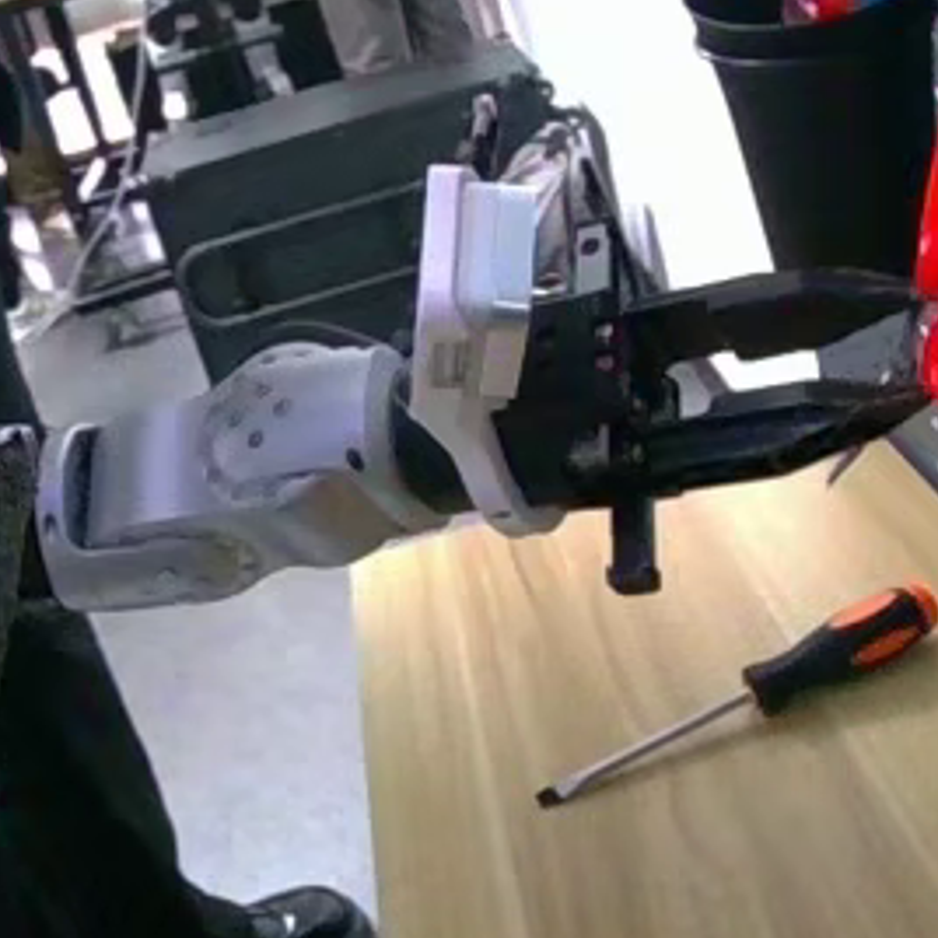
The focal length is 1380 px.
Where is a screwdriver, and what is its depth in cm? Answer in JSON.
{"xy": [883, 624], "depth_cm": 55.1}
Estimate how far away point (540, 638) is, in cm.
64.1
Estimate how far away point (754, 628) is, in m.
0.598
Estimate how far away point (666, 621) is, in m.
0.622
